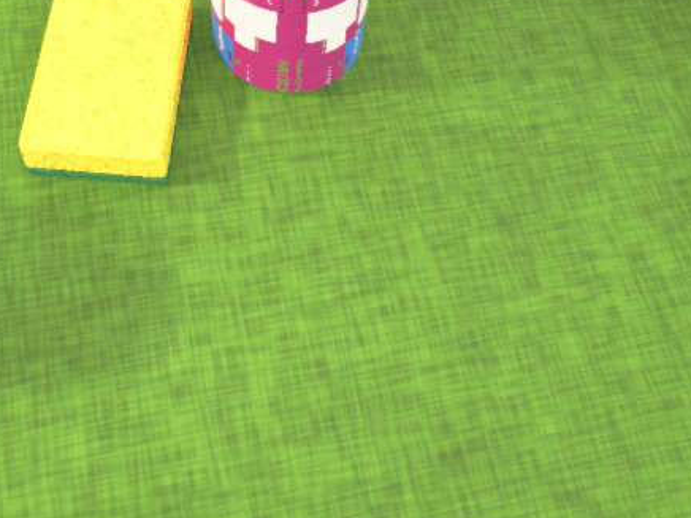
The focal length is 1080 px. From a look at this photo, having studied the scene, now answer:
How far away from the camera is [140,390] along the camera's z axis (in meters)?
0.453

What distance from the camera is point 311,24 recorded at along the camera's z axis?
1.547 ft

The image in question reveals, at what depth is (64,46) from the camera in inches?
19.46

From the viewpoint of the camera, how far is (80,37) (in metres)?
0.497

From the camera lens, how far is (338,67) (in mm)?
514

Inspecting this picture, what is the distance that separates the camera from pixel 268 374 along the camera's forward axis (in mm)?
460

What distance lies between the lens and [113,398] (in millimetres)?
450
